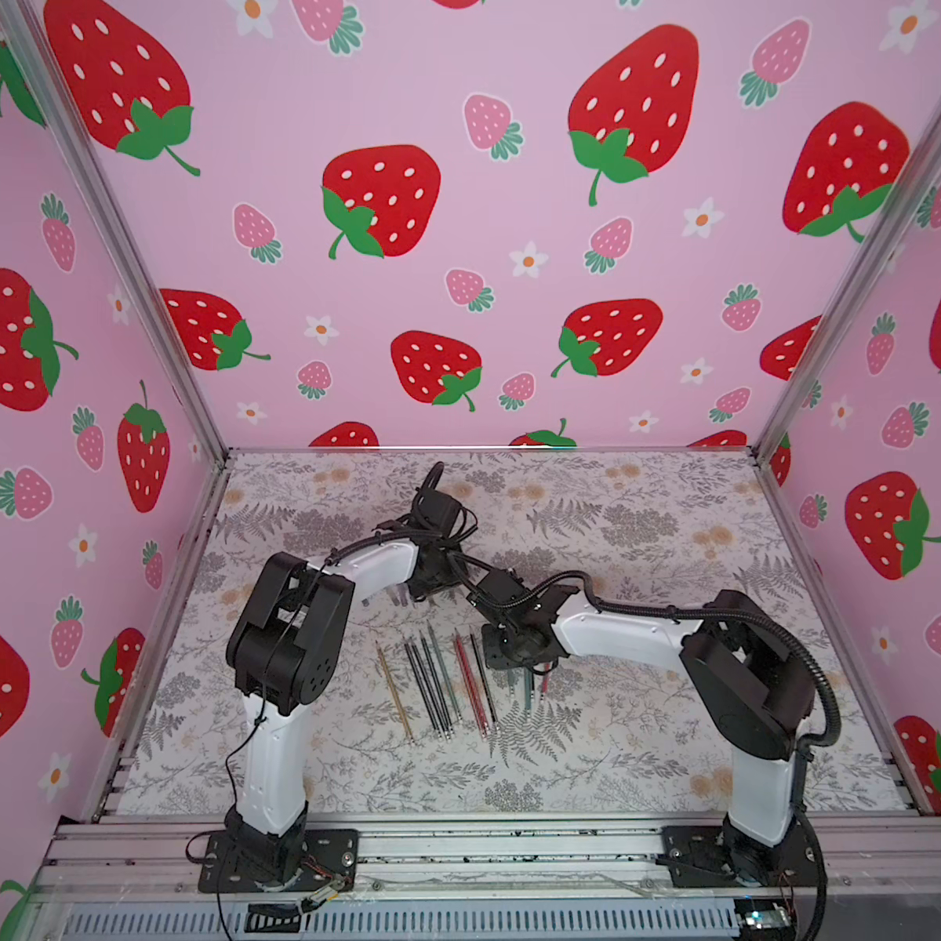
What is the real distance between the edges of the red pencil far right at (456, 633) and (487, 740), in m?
0.18
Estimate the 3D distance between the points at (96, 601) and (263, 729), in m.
0.43
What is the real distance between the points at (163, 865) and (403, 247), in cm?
97.0
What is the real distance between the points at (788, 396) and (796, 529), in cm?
27.1
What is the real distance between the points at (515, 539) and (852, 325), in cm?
70.4
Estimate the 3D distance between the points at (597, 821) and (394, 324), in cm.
87.1
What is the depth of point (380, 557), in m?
0.67
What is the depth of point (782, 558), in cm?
107.0
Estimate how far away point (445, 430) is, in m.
1.24
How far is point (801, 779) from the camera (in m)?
0.57
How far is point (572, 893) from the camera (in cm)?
73.4
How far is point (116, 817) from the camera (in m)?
0.80
